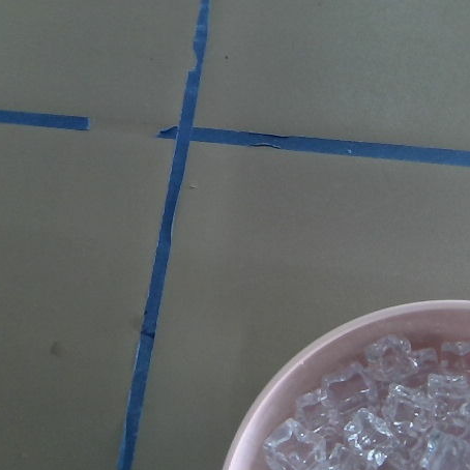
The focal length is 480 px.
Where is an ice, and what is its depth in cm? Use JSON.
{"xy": [293, 449], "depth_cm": 24.9}
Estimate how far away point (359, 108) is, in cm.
32.1
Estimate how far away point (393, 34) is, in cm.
32.5
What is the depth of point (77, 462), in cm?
31.3
